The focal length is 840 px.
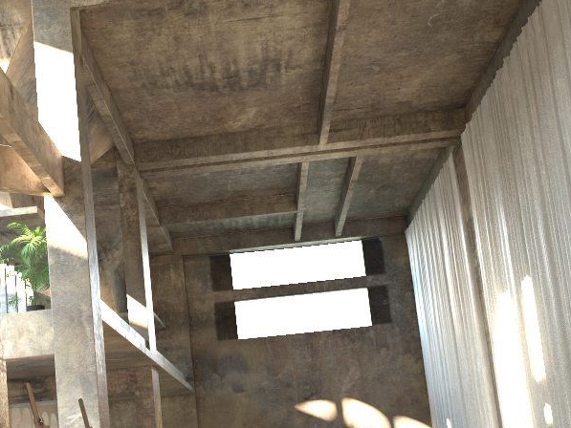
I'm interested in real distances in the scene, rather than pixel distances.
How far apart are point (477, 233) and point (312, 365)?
10.4 meters

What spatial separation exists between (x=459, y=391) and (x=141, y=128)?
11059 mm

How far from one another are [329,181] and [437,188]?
10.8ft

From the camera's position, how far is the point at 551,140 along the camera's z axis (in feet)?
49.5

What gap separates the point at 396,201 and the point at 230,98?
1056 cm

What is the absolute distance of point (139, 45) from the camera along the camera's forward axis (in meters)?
16.4

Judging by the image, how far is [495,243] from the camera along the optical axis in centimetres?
1879

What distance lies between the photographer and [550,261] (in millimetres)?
15340

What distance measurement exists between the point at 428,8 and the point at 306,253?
1702 inches

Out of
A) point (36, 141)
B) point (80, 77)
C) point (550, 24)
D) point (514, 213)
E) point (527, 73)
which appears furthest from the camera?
point (514, 213)

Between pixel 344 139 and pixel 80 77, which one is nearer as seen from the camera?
pixel 80 77

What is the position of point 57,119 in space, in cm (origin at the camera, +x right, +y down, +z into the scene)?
(-355, -146, 1325)

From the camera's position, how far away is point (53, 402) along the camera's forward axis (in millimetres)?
19716

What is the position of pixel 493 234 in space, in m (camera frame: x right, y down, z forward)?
(4.55, 0.48, 18.86)

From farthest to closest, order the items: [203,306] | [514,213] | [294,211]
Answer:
1. [203,306]
2. [294,211]
3. [514,213]

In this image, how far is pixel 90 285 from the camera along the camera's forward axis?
12.5 meters

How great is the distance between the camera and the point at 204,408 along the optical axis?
2835 cm

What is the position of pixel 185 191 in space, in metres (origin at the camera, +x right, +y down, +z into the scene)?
(-2.95, -0.65, 24.86)

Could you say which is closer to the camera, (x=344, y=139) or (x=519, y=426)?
(x=519, y=426)

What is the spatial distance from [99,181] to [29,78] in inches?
249

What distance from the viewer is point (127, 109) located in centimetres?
1903

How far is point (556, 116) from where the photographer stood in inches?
578
